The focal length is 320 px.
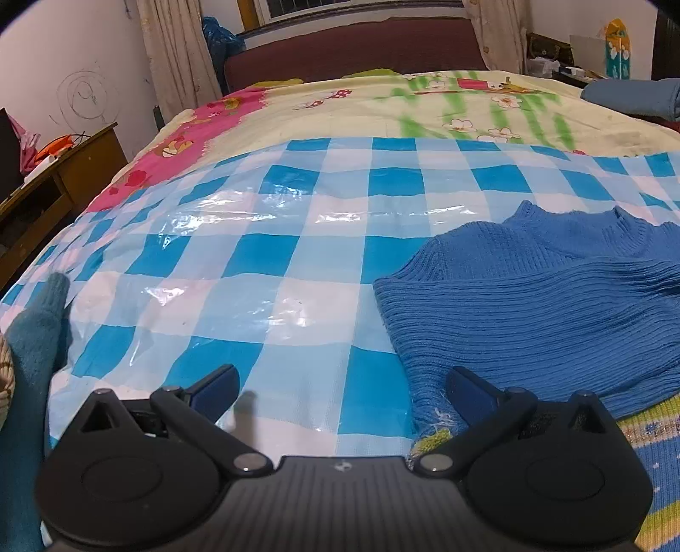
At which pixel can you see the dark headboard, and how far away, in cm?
(352, 51), 141.8 cm

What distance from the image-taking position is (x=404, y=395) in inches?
5.89

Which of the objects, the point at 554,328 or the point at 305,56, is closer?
the point at 554,328

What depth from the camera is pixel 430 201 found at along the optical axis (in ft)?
0.88

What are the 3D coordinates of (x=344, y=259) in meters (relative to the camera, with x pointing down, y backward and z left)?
(-0.026, -0.235, -0.001)

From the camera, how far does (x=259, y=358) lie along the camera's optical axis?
176mm

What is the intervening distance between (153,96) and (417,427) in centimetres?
240.3

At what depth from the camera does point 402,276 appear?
21.5cm

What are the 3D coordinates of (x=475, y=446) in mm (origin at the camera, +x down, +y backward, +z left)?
(36, -64, -31)

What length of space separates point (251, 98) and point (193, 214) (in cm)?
80.1

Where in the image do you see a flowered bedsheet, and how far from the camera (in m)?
(424,106), 0.439 m

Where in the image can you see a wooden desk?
(56, 178)

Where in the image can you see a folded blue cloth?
(633, 98)

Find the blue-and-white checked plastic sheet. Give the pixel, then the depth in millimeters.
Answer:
[263,271], 234 millimeters

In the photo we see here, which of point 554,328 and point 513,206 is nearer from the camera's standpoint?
point 554,328

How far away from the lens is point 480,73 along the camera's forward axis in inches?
27.27

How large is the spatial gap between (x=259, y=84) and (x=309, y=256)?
1837 mm

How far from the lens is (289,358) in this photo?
0.17m

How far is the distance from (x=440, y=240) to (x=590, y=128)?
392mm

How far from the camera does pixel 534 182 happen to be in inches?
10.33

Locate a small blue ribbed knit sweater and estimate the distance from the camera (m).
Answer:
[530,305], 0.164 m

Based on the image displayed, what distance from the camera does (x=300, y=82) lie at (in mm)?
1428

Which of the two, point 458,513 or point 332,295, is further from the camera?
point 332,295
